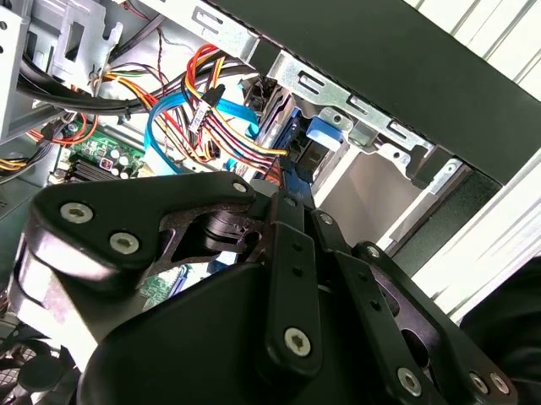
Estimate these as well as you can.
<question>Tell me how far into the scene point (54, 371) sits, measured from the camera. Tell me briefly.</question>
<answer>It's about 33.1 centimetres away.</answer>
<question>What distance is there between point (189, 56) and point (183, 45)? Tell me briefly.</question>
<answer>Around 1.0 centimetres, point to point.</answer>
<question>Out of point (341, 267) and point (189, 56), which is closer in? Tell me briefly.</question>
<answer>The closer one is point (341, 267).</answer>
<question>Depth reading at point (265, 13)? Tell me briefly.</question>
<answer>Point (265, 13) sits about 12.5 centimetres away.</answer>
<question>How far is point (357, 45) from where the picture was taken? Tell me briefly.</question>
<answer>I'd say 13.0 centimetres.</answer>
